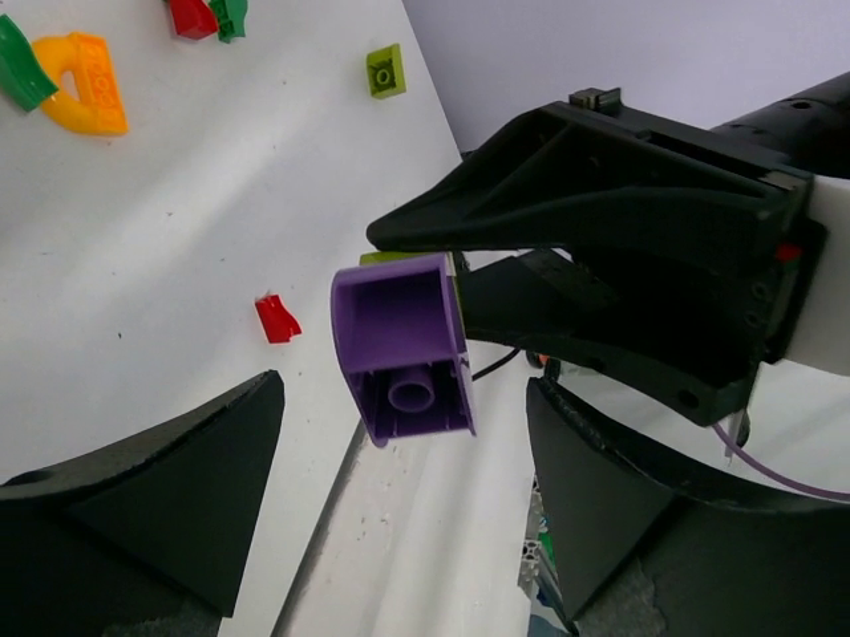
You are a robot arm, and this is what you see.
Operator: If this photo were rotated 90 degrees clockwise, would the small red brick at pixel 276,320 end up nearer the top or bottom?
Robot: Top
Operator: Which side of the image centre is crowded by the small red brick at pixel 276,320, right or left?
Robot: Left
